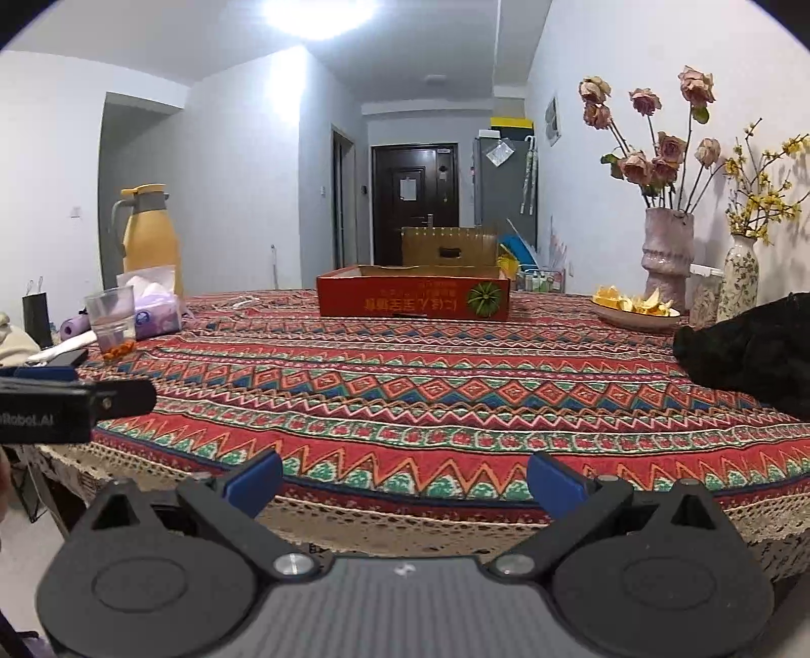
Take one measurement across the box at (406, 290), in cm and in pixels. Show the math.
Actual size ≈ 31.4 cm
Edge pixels: (317, 289), (509, 293)
Size in pixels = √((509 − 317)² + (293 − 289)²) = 192 px
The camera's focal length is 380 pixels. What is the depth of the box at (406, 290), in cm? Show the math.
Depth = focal length × actual size / size in pixels = 380 × 31.4 / 192 = 62.1 cm
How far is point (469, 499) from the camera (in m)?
0.195
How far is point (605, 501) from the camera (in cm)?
7.4
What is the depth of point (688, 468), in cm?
19.6
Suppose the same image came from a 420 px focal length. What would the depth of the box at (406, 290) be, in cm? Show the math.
Depth = focal length × actual size / size in pixels = 420 × 31.4 / 192 = 68.7 cm
